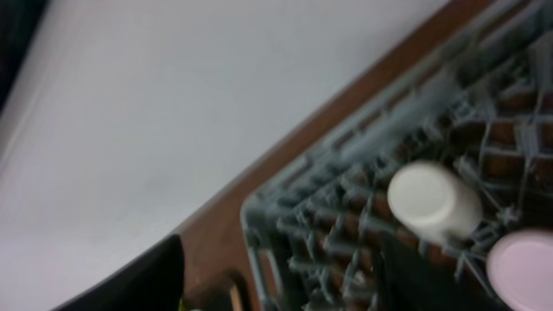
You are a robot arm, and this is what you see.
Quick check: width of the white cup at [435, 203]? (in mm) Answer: I'd say 61 mm.
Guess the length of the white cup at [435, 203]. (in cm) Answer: It measures roughly 9.6 cm.
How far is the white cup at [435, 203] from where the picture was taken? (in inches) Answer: Estimated at 9.5 in.
